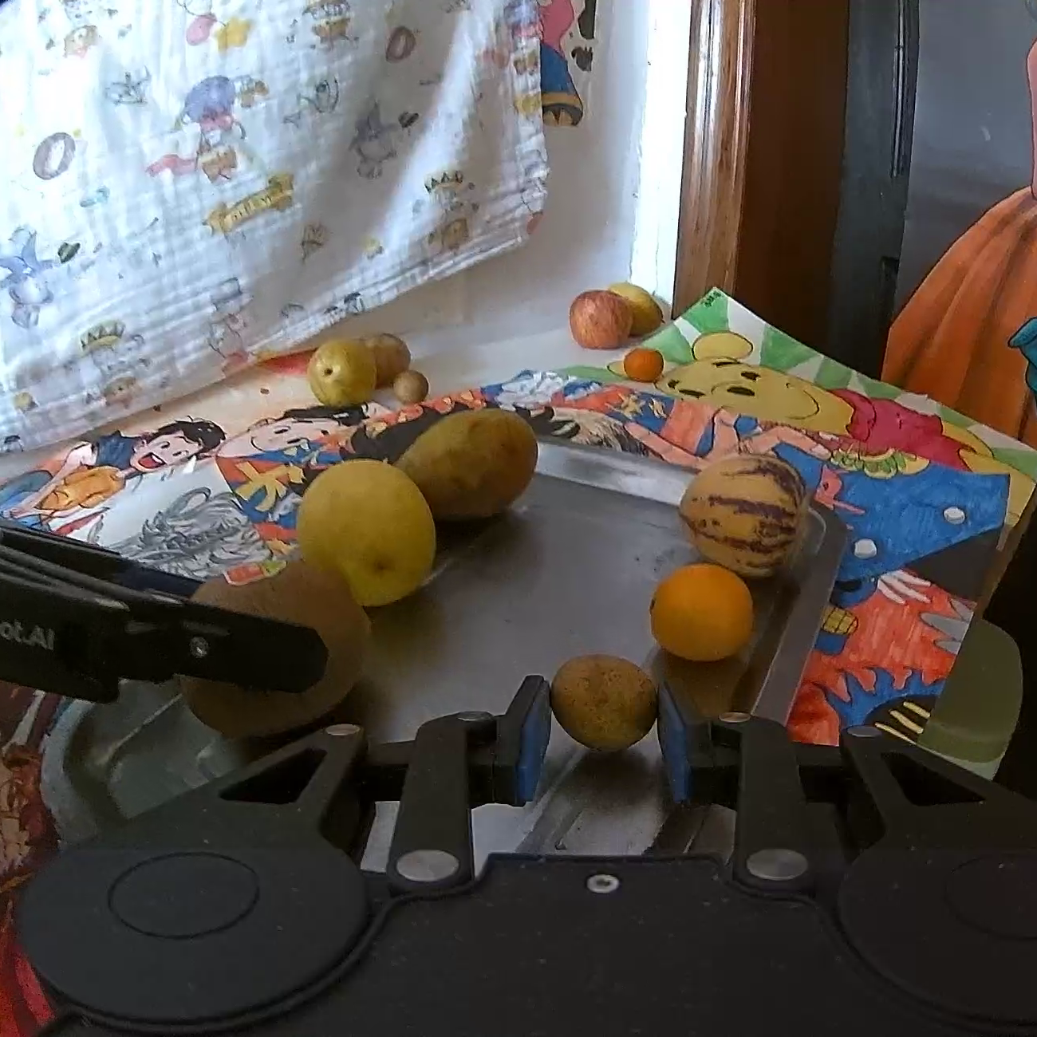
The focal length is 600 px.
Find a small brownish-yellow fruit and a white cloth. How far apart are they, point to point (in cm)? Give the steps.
Small brownish-yellow fruit: pixel (603, 696), depth: about 13.3 cm
White cloth: pixel (187, 185), depth: about 28.0 cm
Difference across the image: about 40.9 cm
Depth difference = 28.0 - 13.3 = 14.7 cm
Straight-line distance = sqrt(difference across the image^2 + depth difference^2) = sqrt(40.9^2 + 14.7^2) = 43.5 cm
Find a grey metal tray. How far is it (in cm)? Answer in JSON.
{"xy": [532, 589], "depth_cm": 23.9}
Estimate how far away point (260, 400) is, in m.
0.410
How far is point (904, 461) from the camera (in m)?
0.283
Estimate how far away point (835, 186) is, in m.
0.614
